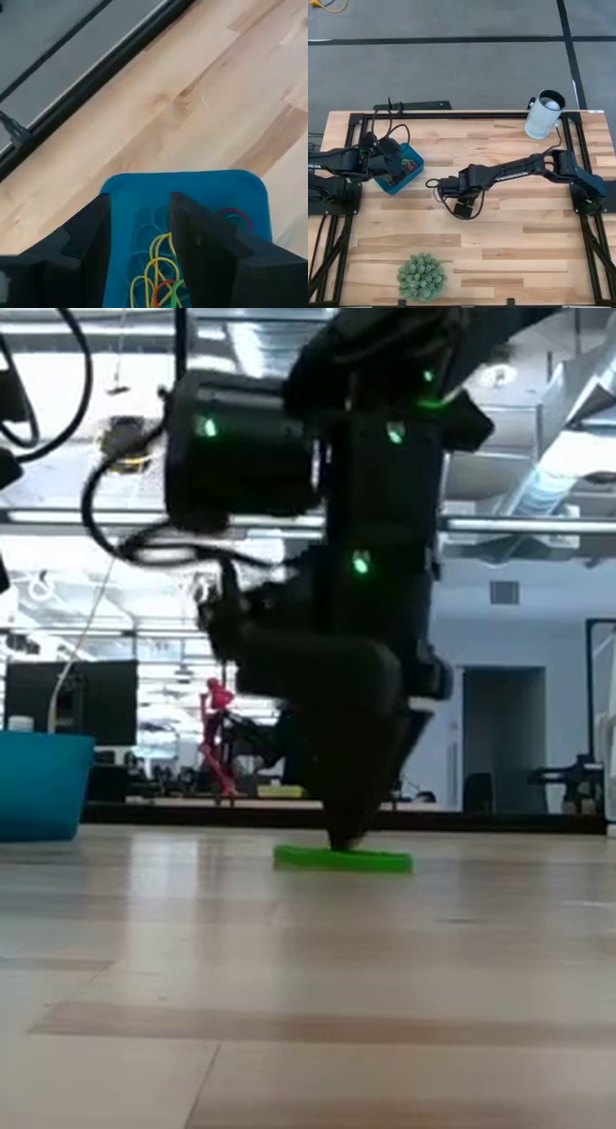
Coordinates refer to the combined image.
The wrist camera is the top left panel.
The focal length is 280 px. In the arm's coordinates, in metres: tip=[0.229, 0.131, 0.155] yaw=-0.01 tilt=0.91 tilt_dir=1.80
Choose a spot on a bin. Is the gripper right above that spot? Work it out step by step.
Bin: at (244, 193)
Spot straight below the gripper: (183, 266)
Offset right in the image ≈ 0.059 m
Offset up in the image ≈ 0.049 m
Image right, in the arm's axes = (cos(yaw), sin(yaw)) = (cos(-0.01), sin(-0.01)) = (1.000, -0.010)
Image up, in the arm's axes = (-sin(yaw), cos(yaw)) = (0.010, 1.000)
Move = offset right × image right + offset up × image up = 0.059 × (1.000, -0.010) + 0.049 × (0.010, 1.000) = (0.059, 0.048) m
Target = tip + move = (0.229, 0.131) + (0.059, 0.048) = (0.288, 0.179) m
Length of the move = √(0.059² + 0.048²) = 0.076 m
Lined up (within 0.02 m)? 0.076 ≥ 0.02, so no
